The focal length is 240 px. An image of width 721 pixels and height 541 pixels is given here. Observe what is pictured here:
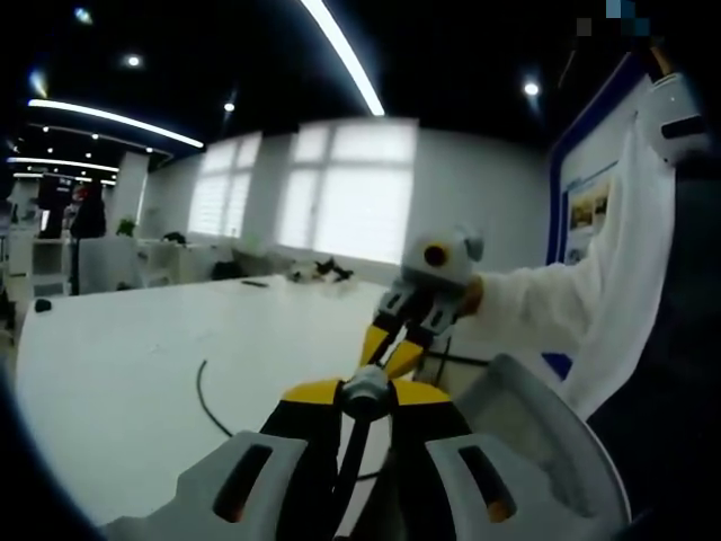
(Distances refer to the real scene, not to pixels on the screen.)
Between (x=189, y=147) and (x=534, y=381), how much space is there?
563.2 centimetres

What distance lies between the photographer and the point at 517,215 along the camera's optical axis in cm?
215.6

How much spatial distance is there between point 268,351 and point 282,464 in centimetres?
63.2

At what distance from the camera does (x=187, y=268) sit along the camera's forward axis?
2290 millimetres

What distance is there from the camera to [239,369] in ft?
1.561

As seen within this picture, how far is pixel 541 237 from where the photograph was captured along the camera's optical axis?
2085 millimetres

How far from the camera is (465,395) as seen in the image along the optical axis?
265 mm

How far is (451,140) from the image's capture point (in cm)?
229.7

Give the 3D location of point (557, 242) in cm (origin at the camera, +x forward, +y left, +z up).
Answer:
(186.3, -199.9, 30.0)

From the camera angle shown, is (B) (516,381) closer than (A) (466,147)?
Yes

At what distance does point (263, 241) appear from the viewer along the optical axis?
296.7cm

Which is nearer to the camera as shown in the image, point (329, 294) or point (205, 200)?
point (329, 294)

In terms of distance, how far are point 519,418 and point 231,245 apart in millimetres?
3560

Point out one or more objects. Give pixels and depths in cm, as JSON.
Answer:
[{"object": "gland", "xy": [366, 389], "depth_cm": 9.3}]

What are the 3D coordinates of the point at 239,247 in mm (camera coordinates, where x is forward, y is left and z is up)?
(2872, 1669, 328)

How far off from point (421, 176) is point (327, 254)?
139.0cm

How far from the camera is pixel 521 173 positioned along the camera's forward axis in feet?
6.883

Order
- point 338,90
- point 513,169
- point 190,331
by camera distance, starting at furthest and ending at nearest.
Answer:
point 338,90 → point 513,169 → point 190,331
